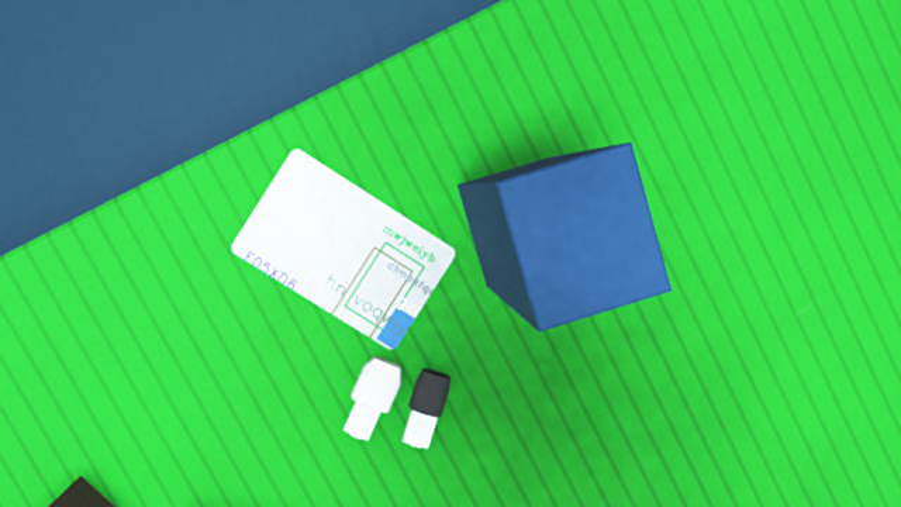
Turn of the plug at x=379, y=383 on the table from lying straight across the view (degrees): 66
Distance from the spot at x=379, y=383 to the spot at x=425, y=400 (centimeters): 2
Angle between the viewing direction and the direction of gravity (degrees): 6
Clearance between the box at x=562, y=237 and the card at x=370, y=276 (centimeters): 1
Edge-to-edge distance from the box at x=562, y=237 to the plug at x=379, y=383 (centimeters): 5
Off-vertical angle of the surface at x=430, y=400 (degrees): 90
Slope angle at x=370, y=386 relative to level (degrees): 1
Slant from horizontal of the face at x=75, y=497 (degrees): 90
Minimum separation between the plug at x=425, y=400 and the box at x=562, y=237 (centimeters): 4
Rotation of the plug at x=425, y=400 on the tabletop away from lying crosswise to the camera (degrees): 73
